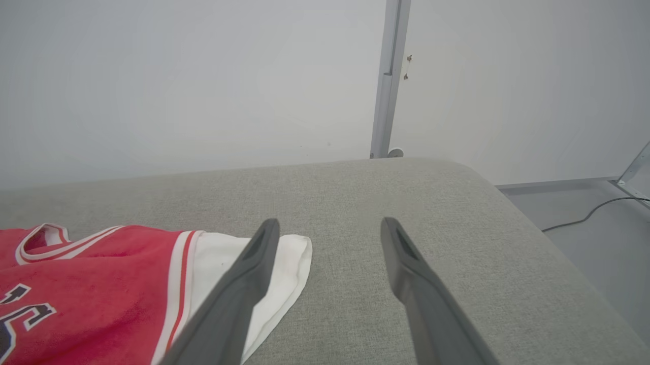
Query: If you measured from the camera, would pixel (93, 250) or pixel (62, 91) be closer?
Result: Pixel (93, 250)
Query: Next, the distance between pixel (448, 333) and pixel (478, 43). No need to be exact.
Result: 678mm
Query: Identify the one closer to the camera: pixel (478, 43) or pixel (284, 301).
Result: Pixel (284, 301)
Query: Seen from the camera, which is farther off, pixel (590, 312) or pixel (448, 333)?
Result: Pixel (590, 312)
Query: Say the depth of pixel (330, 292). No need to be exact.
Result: 228mm
